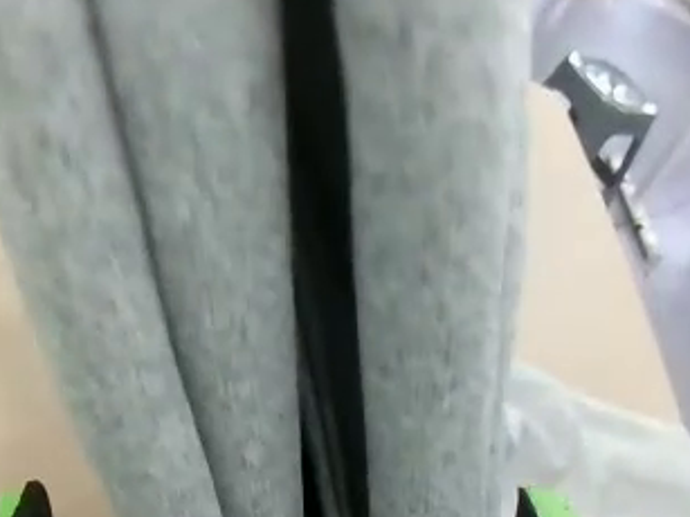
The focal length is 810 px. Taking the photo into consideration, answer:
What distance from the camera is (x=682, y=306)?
230.5 cm

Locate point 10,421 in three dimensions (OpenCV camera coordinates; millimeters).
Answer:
(-178, 87, 402)

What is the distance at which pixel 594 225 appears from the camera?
74.9 cm

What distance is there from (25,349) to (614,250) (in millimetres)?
527

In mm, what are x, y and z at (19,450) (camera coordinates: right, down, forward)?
(-169, 100, 392)

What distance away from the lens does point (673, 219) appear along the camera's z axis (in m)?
2.64

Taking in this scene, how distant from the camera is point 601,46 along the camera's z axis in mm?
3431

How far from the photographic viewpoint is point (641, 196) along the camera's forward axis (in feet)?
8.30

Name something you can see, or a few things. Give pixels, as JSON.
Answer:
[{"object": "folded pants", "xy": [221, 169]}]

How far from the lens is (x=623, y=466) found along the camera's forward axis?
0.55 meters

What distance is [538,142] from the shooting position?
0.82m

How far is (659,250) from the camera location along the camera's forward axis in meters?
2.45
